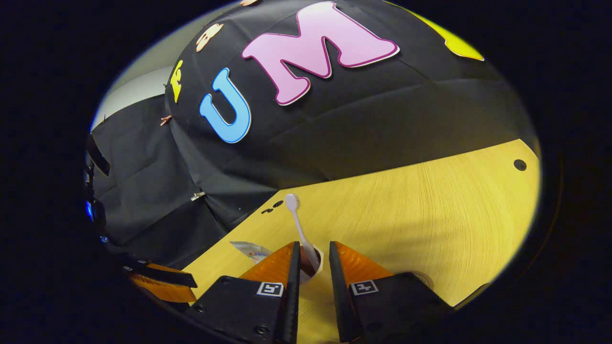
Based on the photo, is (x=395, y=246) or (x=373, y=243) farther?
(x=373, y=243)

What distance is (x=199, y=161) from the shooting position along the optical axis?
0.819 metres

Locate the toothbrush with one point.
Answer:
[300, 228]

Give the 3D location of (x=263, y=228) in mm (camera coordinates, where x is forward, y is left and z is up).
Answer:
(444, 138, -186)

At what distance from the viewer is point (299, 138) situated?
454mm

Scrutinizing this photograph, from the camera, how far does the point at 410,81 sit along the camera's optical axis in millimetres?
213

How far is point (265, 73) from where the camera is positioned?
0.326 meters

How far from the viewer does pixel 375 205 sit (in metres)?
0.299

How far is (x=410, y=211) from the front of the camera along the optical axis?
8.69 inches

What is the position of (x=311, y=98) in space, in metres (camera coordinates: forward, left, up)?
(0.344, -0.011, 0.226)

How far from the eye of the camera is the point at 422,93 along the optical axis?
219 mm

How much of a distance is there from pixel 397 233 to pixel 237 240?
1.498ft

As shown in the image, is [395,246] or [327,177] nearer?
[395,246]

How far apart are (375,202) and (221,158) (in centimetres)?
72.2

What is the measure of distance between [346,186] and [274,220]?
256 mm

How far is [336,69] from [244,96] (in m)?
0.304

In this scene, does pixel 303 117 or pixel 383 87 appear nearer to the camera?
pixel 383 87

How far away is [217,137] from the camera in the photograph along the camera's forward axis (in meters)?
0.596
